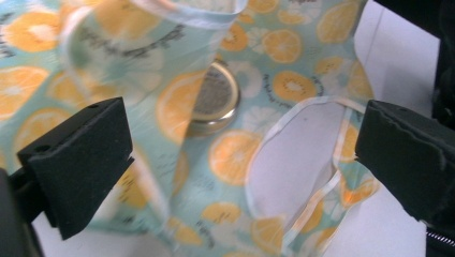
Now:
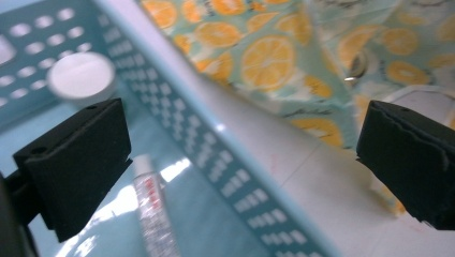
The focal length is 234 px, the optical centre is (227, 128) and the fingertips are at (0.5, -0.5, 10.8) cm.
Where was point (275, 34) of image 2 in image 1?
[49, 107]
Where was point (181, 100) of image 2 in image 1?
out of view
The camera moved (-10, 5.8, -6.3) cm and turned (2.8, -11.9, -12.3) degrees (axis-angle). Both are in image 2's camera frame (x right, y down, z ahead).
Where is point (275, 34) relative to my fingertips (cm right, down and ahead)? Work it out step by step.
Same point in image 1: (49, 107)
Lens distortion: small
Corrected for the turn = (49, 107) rotated by (-2.8, 11.9, 12.3) degrees = (123, 92)
Shift in x = 123 − 275 = -152 px
Pixels from centre = 123 − 227 = -104 px
Depth = (focal length × move right − pixels from centre × move ahead) ÷ shift = (234 × (-10) − (-104) × (-6.3)) ÷ (-152) = (-2340 − 655.2) ÷ (-152) = -2995.2 ÷ (-152) = 19.7 cm
Right of the camera = (x − centre x) × depth ÷ focal length = (275 − 227) × 19.7 ÷ 234 = 4.0 cm
Down from the camera = (y − centre y) × depth ÷ focal length = (34 − 128) × 19.7 ÷ 234 = -7.9 cm
Offset = (right, down, depth) − fingertips = (4.0, -7.9, 19.7) − (0.5, -0.5, 10.8) = (3.5, -7.4, 8.9) cm
Between the fingers? no
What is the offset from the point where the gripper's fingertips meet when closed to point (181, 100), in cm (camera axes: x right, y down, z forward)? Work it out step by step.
Same point in image 1: out of view, so can't triangulate
Estimated depth ≈ 14.4 cm
Right of the camera = (x − centre x) × depth ÷ focal length = (181 − 227) × 14.4 ÷ 234 = -2.8 cm
Down from the camera = (y − centre y) × depth ÷ focal length = (100 − 128) × 14.4 ÷ 234 = -1.7 cm
Offset = (right, down, depth) − fingertips = (-2.8, -1.7, 14.4) − (0.5, -0.5, 10.8) = (-3.3, -1.2, 3.6) cm
Between the fingers? no
